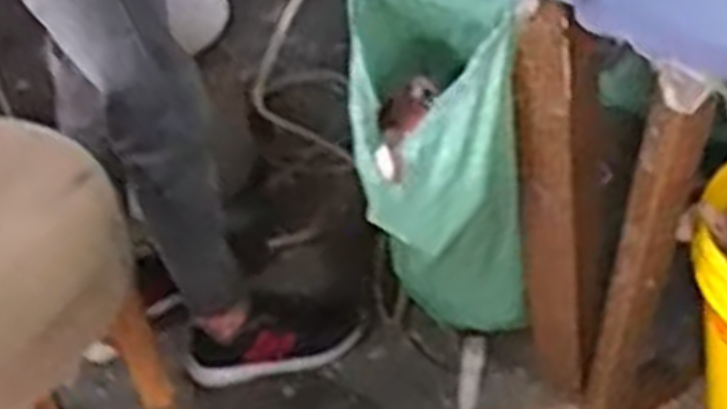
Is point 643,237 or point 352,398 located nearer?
point 643,237

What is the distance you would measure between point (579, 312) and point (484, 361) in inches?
9.71

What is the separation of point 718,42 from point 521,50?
229 mm

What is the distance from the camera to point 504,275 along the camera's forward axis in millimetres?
1671

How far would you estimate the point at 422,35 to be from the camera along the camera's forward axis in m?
1.625

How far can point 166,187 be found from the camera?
5.851 feet

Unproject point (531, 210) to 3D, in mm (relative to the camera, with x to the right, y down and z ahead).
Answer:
(222, 8, 1569)

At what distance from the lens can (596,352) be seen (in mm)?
1643

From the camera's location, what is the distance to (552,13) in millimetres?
1336

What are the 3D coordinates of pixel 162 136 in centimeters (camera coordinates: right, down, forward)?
(-28.1, -9.7, 171.2)

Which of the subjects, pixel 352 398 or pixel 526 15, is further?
pixel 352 398

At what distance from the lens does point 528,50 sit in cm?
138.4

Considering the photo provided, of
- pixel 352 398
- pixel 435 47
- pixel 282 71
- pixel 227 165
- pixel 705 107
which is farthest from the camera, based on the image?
pixel 282 71

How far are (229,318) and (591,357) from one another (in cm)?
58.7

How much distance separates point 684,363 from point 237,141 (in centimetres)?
89.3

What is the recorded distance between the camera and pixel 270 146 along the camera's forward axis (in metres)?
2.288

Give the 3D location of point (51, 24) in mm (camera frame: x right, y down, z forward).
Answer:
(-401, -234, 1582)

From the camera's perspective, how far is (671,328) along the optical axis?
1836mm

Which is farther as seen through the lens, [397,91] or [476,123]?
[397,91]

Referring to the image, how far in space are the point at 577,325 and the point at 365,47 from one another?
0.526 meters

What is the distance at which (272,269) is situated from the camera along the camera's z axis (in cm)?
213.8

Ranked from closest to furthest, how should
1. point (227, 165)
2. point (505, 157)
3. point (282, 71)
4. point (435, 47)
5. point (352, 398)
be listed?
1. point (505, 157)
2. point (435, 47)
3. point (352, 398)
4. point (227, 165)
5. point (282, 71)

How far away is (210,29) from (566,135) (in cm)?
72.1
